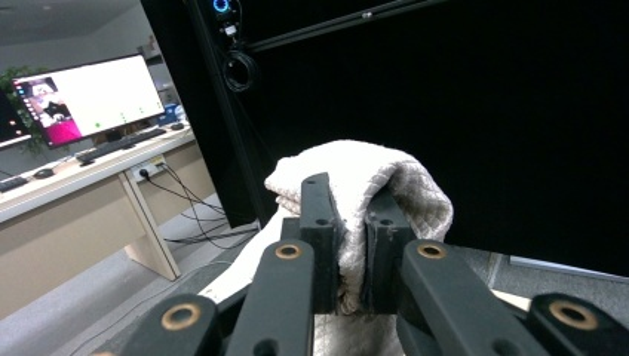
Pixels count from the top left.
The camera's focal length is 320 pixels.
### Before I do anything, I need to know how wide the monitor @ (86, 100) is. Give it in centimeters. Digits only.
35.1

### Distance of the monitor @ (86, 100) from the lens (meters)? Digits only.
1.701

